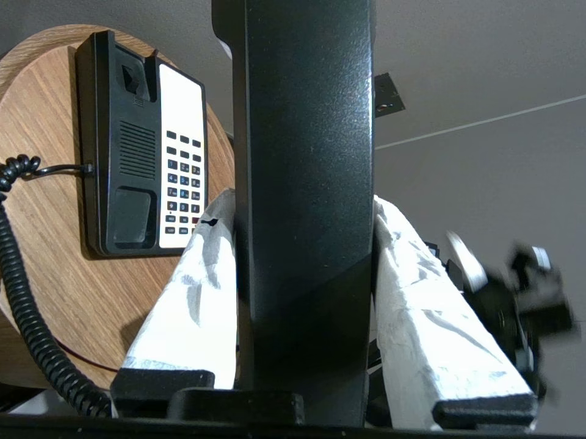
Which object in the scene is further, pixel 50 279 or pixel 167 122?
pixel 167 122

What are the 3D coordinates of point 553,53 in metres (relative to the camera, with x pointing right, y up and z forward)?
(0.505, 0.323, 0.813)

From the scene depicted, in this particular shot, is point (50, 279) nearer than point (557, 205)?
Yes

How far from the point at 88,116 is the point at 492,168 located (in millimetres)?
948

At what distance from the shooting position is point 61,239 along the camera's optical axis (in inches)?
13.66

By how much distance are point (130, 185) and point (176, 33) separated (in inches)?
12.47

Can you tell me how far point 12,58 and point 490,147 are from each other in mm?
1014

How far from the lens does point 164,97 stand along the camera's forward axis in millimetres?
426

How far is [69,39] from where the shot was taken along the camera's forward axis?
372mm

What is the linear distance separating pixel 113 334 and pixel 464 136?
0.96 metres

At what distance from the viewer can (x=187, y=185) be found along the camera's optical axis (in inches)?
17.44

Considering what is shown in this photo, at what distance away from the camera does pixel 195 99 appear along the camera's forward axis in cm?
47.4

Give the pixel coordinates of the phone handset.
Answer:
[304,200]

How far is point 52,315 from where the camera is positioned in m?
0.33

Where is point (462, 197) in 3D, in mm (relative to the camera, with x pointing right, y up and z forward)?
(424, 55, 1034)

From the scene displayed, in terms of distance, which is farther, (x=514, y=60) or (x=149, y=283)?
(x=514, y=60)

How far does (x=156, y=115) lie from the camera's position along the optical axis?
40.7 cm

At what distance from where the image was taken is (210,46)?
622 mm
